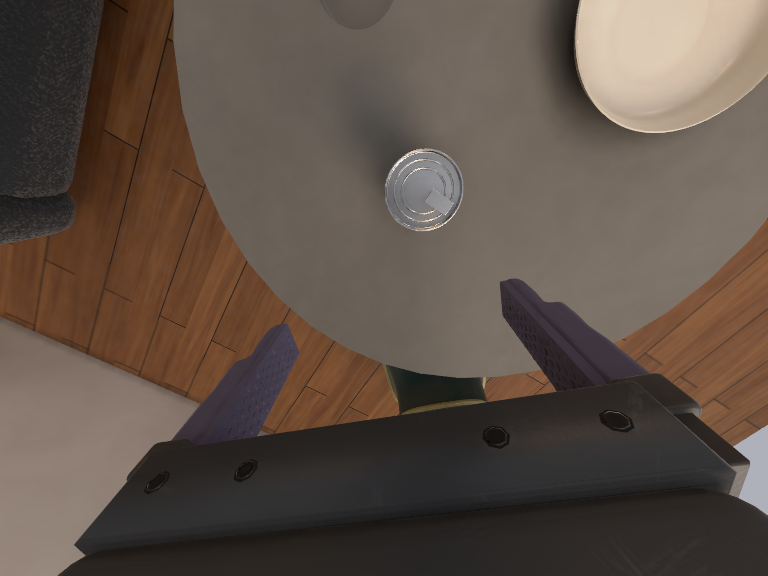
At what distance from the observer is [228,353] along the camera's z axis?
1.34 meters

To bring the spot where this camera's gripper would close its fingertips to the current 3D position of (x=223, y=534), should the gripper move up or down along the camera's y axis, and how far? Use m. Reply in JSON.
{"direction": "down", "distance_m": 0.026}

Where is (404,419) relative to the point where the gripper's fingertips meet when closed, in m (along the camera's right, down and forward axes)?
(0.000, 0.012, -0.090)

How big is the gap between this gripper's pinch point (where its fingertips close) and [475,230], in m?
0.30

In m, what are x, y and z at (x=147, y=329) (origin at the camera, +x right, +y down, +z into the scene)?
(-1.073, 0.188, 1.306)

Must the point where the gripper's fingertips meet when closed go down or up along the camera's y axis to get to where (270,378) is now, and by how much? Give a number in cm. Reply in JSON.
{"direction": "down", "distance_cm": 2.3}

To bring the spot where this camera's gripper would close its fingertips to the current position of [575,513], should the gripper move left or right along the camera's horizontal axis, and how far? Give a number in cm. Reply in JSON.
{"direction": "right", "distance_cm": 2.2}

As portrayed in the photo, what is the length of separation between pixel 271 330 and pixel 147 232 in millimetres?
1337

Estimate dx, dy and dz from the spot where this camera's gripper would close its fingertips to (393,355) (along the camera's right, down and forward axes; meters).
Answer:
(0.012, 0.100, 0.345)

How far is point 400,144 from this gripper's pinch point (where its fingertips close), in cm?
29.9

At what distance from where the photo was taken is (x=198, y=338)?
4.321ft

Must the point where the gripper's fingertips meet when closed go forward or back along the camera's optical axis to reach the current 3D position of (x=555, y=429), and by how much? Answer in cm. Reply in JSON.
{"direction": "back", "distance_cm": 10.0}

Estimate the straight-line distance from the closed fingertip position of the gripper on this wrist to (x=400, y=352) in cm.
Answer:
35.6

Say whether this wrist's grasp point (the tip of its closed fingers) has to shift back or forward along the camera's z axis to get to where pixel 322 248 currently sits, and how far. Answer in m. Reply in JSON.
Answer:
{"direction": "forward", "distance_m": 0.276}

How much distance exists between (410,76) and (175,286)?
1.29 m

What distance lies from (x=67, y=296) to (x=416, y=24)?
1.72 meters

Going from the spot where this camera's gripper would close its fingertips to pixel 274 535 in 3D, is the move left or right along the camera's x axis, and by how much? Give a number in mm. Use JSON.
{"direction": "left", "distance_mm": 23}

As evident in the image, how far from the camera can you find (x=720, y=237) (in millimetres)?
406

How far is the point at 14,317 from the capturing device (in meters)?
1.30

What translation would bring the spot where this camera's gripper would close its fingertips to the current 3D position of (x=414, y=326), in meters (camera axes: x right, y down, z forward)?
(0.046, 0.047, 0.322)
